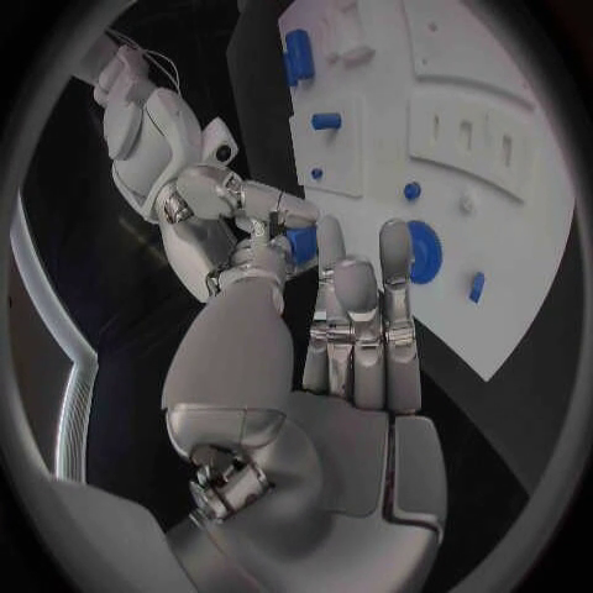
Operator: Quick one: how much further out is the spot at pixel (260, 150) than the spot at pixel (388, 195) (centimeters)? Round it. Answer in JSON.
Robot: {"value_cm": 25}
Operator: Along the viewing direction, how far away is the spot at pixel (414, 155) (centimeters)? Round it. Answer in JSON.
Robot: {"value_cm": 12}
Operator: Distance of the spot at pixel (421, 323) from the lens (centimeters)? Round it. Answer in JSON.
Robot: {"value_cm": 19}
Operator: What depth would a depth sensor at the camera report for the spot at pixel (273, 150) (centimeters)? Round it. Answer in JSON.
Robot: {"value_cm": 36}
